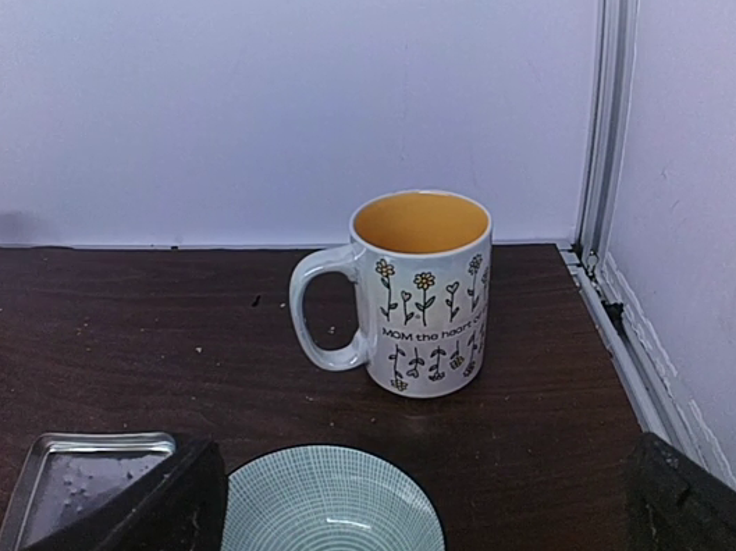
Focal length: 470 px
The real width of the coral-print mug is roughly 0.118 m.
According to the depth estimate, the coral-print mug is 0.249 m from the camera.
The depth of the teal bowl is 0.201 m.
